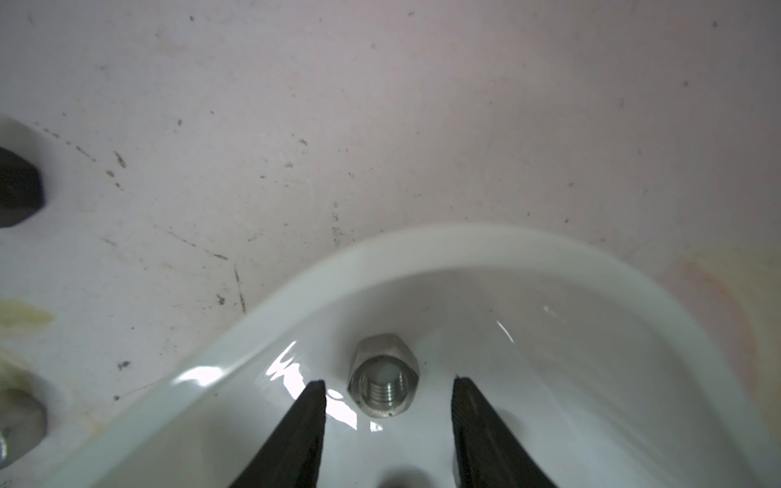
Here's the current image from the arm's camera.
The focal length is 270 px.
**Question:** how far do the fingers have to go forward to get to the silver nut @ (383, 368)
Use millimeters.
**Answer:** 5 mm

